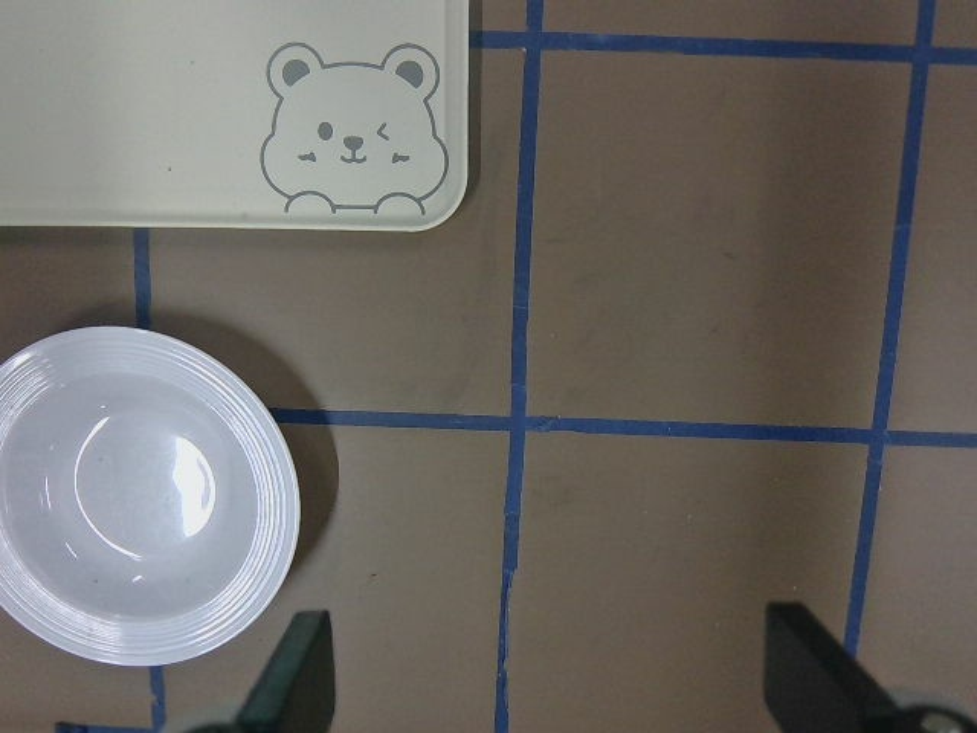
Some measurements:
Determine whether the plate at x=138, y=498 is within 8.4 inches of the end-effector fingertips. Write 1 for yes and 0 for no. Answer: 0
